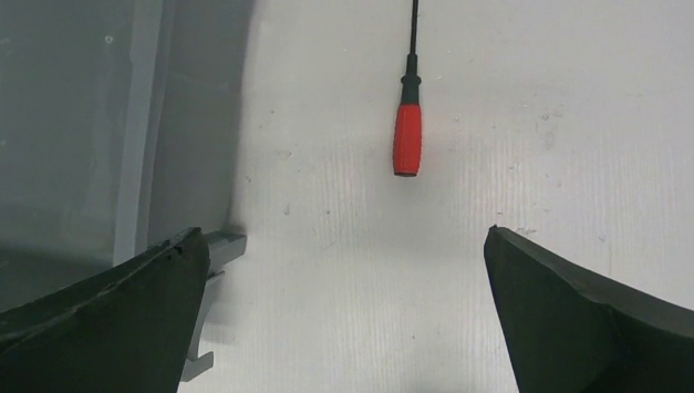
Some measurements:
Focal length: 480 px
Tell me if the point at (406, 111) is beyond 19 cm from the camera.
Yes
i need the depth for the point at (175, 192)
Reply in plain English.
Looks like 30.8 cm.
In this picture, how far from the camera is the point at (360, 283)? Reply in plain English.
I'd estimate 41.4 cm.
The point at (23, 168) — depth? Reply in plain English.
About 44.9 cm from the camera.
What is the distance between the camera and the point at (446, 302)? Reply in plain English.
About 40.4 cm from the camera.
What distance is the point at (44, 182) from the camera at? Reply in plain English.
Roughly 44.7 cm from the viewpoint.
